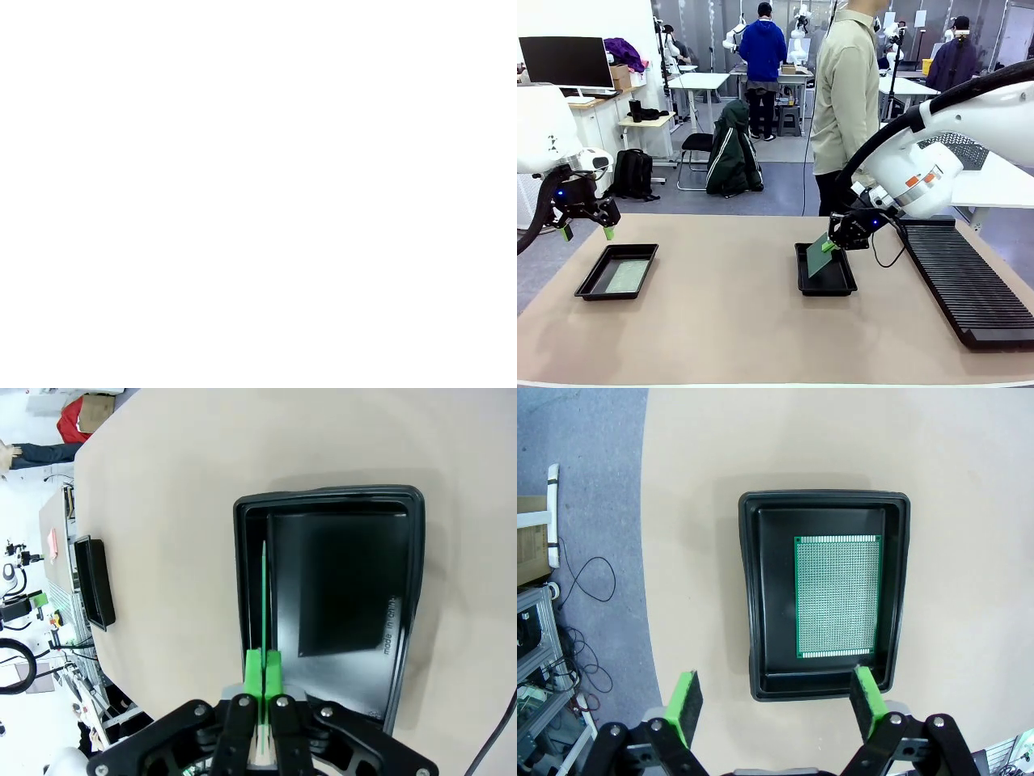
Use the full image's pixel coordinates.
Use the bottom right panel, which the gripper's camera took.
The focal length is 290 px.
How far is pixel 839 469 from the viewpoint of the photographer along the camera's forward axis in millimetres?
235

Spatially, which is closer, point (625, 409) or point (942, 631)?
point (942, 631)

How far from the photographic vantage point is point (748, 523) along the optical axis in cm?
21.6

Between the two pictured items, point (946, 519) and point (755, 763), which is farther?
point (755, 763)

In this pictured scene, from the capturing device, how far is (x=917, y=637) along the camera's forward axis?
28.2 cm

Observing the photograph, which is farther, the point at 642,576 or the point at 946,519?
the point at 642,576

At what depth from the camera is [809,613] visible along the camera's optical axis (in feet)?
0.881

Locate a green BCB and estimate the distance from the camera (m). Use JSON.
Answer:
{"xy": [837, 597], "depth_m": 0.264}

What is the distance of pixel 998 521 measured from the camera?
0.248m

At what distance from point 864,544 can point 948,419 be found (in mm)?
162

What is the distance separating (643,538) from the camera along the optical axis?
24.8 centimetres

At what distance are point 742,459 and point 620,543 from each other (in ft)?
3.513

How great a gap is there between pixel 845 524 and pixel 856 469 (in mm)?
51

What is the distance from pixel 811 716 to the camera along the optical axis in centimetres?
30.5

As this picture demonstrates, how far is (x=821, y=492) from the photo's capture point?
209mm

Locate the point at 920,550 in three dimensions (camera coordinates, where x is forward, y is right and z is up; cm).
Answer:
(25.6, 13.9, 3.5)

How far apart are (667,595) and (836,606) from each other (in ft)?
0.521

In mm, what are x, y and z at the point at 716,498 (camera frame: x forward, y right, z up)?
(240, -51, 75)
